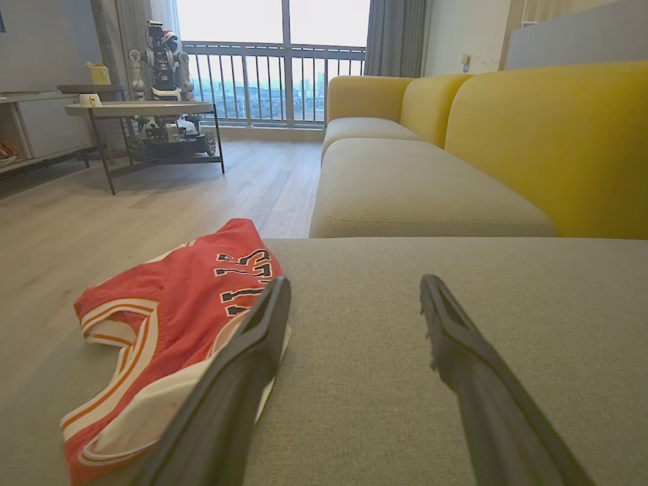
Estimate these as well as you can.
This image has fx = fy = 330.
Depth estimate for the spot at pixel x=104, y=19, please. 292 cm.
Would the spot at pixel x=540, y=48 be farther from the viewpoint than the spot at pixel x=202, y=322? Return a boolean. True
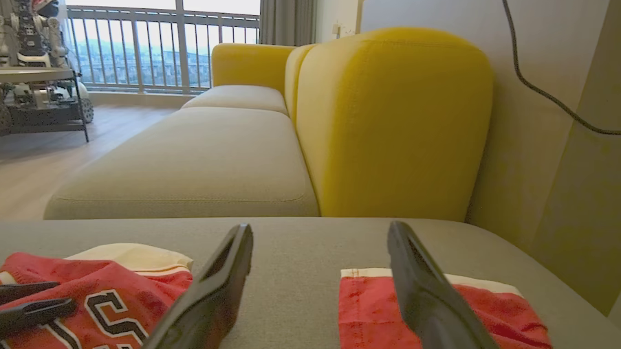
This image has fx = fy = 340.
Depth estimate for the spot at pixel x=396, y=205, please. 70 cm.
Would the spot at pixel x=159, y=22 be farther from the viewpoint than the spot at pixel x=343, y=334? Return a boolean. True
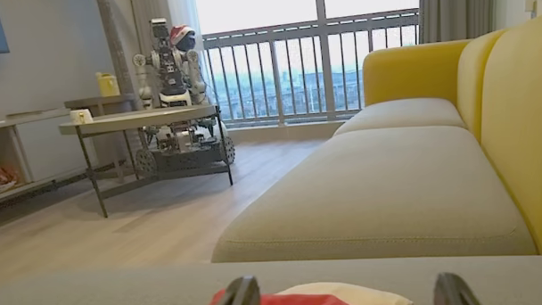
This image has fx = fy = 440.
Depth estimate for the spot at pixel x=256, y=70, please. 449 cm.
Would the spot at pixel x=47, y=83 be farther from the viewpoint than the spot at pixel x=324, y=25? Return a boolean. False
